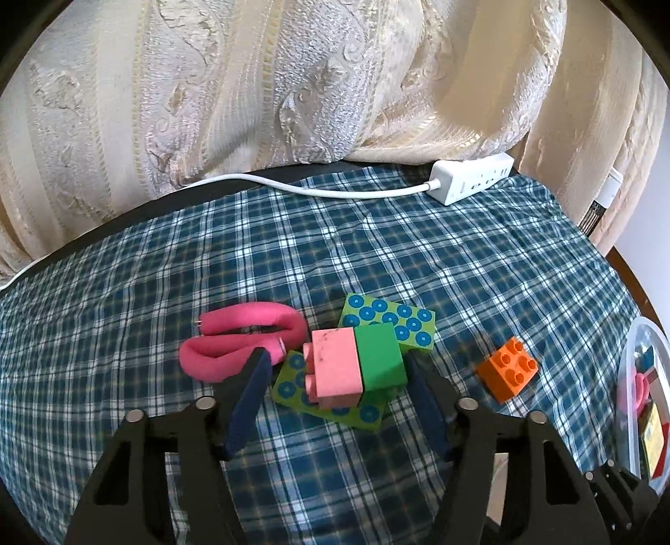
distance from camera to point <309, 105>? Use a full sentence.
From the lens, point <309, 105> is about 196 mm away.
How far is point <217, 281> from me, looking through this camera? Use a full sentence.
Looking through the camera, point <217, 281> is about 189 mm away.
What's the depth to point <411, 151>? Use a full sentence.
Point <411, 151> appears at a camera distance of 258 mm.
distance camera point <199, 347>
Use a full sentence.
The image puts point <199, 347> at a depth of 136 mm.
